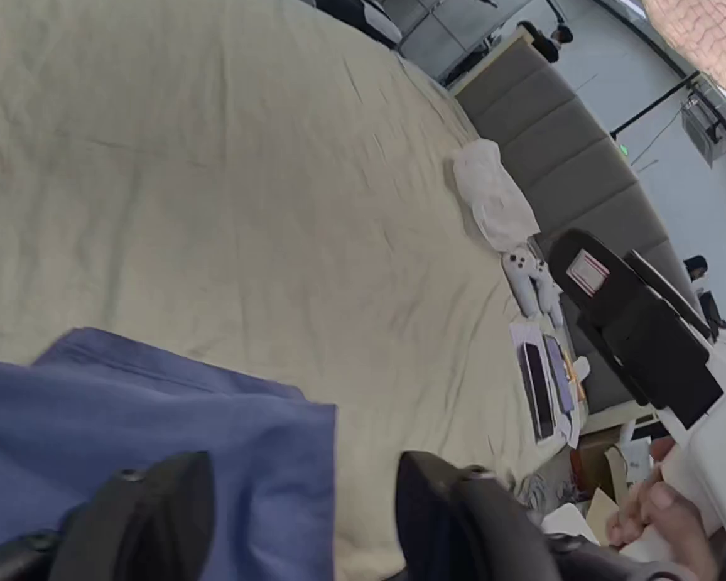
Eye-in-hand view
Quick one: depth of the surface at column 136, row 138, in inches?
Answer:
Around 9.9 inches
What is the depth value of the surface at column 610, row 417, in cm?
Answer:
Around 71.1 centimetres
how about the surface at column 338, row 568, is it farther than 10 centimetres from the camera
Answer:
Yes
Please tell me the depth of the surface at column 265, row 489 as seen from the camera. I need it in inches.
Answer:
Around 7.8 inches
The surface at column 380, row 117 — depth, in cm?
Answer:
Around 61.4 centimetres
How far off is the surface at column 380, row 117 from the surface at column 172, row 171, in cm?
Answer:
Around 45.6 centimetres
